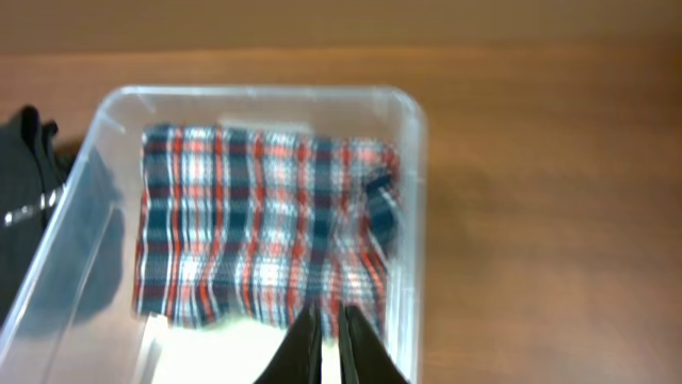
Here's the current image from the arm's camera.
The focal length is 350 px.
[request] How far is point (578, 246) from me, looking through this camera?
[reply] approx. 340mm
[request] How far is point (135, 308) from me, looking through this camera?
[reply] approx. 287mm
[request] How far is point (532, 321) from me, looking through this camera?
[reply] approx. 318mm
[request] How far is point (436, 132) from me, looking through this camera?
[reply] approx. 407mm
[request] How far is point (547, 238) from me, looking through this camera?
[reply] approx. 346mm
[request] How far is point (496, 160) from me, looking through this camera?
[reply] approx. 385mm
